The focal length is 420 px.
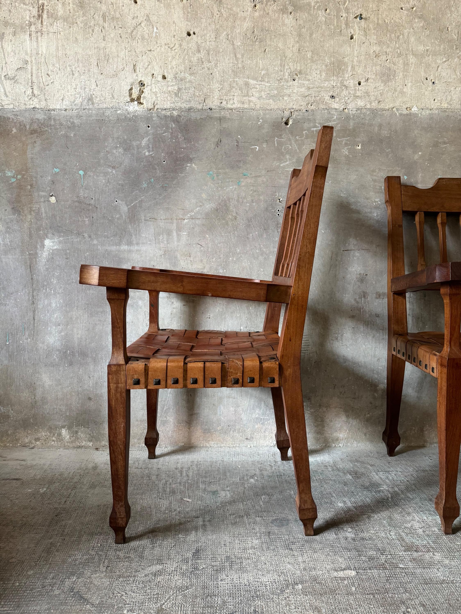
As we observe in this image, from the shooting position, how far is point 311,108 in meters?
1.89

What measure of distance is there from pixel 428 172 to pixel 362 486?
1399 mm

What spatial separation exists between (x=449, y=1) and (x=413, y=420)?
191cm

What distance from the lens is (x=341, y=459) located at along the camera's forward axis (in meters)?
1.83

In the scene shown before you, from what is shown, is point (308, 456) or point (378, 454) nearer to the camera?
point (308, 456)

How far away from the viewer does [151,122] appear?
1.88 metres

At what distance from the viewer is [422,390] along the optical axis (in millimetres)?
1986

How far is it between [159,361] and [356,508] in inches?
33.8

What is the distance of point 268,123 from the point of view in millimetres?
1888

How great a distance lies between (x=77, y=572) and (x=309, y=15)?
226cm

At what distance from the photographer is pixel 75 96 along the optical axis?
1872 mm

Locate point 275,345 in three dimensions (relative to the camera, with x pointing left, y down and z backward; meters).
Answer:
(-0.16, 0.13, -1.46)

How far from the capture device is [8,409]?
1.93 metres

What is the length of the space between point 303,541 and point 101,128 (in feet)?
5.93

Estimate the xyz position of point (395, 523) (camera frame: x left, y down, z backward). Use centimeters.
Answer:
(-53, 70, -136)

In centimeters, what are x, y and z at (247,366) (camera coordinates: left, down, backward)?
(-5, 17, -124)

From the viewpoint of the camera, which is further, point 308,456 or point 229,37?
point 229,37

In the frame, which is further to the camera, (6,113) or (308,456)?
(6,113)

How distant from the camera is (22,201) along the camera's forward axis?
189cm

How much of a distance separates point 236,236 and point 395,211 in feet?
2.30

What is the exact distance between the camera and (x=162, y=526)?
1.34 metres
